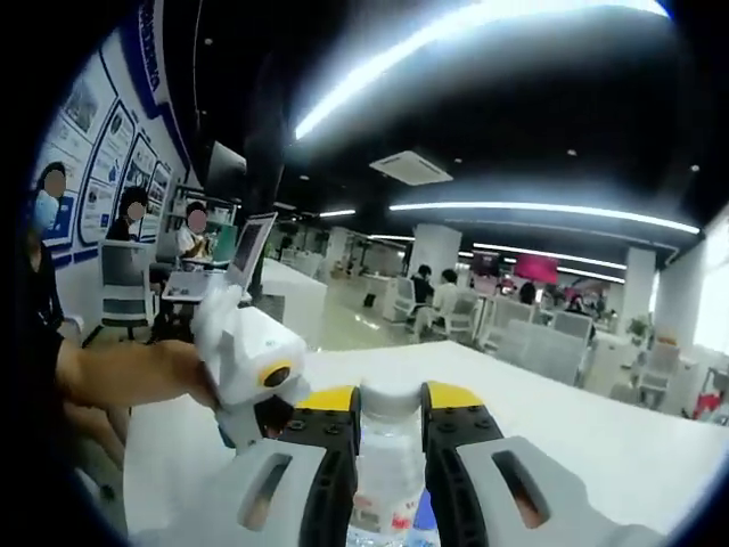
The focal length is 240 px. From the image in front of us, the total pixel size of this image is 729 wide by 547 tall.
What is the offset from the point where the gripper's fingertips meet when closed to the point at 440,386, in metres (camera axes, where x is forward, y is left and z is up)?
(-0.023, -0.013, 0.003)

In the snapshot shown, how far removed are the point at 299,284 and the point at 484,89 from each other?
2.390 metres

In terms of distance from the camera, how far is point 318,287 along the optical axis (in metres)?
2.046

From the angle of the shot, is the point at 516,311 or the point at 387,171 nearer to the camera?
the point at 516,311

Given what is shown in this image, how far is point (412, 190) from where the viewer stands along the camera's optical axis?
442.1cm

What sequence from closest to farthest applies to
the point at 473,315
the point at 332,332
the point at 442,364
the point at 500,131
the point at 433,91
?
the point at 442,364, the point at 433,91, the point at 500,131, the point at 332,332, the point at 473,315

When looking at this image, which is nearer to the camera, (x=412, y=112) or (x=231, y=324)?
(x=231, y=324)

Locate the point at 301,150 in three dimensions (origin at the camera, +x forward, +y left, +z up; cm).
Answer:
(349.7, 149.1, 213.1)

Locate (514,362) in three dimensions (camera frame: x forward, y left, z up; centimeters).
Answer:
(102.7, -61.3, -42.2)

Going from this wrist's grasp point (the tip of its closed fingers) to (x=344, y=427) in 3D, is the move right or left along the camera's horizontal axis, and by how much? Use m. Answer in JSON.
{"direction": "left", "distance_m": 0.027}

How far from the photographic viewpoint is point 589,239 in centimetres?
370.5

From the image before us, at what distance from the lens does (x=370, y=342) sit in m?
3.088

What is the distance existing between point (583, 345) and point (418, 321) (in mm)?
2723

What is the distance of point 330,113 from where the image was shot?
241.5 centimetres

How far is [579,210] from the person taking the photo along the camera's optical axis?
282.8 centimetres

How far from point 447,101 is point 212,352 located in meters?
2.592

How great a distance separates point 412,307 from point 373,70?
308.9cm

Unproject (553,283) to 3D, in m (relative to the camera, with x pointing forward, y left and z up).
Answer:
(2.701, -2.174, -0.080)

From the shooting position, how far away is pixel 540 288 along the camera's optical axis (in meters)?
2.794

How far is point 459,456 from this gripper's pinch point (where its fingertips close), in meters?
0.076

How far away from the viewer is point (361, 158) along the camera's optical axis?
3573 millimetres

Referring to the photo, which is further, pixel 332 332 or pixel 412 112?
pixel 332 332

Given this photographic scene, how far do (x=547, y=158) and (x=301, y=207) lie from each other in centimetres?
475.1

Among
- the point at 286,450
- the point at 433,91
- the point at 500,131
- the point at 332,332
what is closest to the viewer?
the point at 286,450

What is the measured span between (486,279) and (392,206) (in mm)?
2606

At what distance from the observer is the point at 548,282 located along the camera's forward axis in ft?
8.914

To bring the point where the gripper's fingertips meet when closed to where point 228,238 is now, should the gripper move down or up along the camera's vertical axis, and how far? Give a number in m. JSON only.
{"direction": "up", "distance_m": 0.291}
